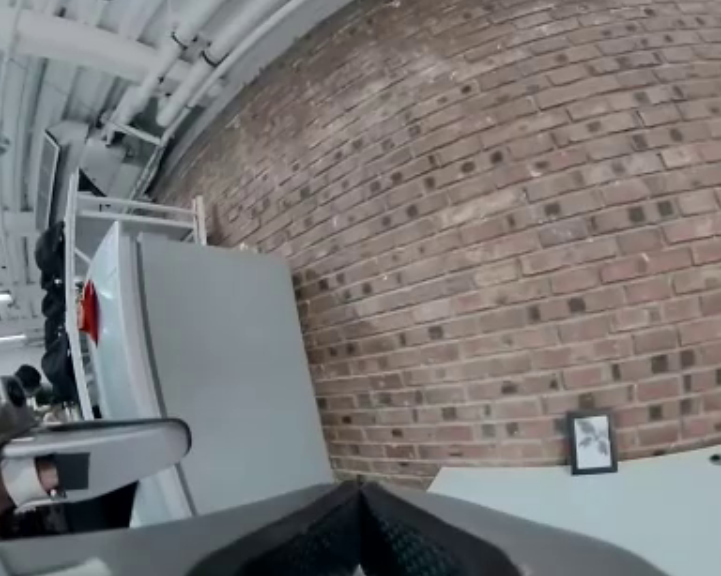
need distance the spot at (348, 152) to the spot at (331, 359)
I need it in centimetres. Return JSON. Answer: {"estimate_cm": 68}
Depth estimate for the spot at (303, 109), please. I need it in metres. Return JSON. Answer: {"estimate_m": 1.04}
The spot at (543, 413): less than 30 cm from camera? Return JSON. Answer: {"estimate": false}
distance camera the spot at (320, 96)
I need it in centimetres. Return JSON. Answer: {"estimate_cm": 100}
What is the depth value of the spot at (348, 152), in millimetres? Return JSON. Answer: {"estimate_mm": 916}
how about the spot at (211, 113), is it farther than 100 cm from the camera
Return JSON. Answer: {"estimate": true}
